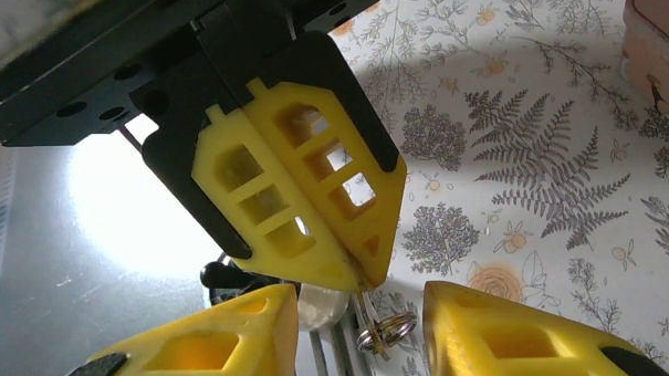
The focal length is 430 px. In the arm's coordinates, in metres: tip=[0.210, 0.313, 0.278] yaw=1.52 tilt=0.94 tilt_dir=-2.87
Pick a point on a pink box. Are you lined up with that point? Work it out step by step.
Pink box: pixel (665, 10)
Where the gripper would land if it went straight down: (501, 326)
Offset right in the image ≈ 0.135 m
Offset up in the image ≈ 0.174 m
Image right, in the arm's axes = (cos(yaw), sin(yaw)) = (cos(1.52), sin(1.52)) = (0.051, 0.999)
Image up, in the arm's axes = (-sin(yaw), cos(yaw)) = (-0.999, 0.051)
Move = offset right * image right + offset up * image up = 0.135 * (0.051, 0.999) + 0.174 * (-0.999, 0.051) = (-0.167, 0.144) m
Goal = tip + move = (0.210, 0.313) + (-0.167, 0.144) = (0.043, 0.457) m
Distance to move = sqrt((-0.167)^2 + 0.144^2) = 0.221 m
Lined up (within 0.02 m)? 0.221 >= 0.02, so no
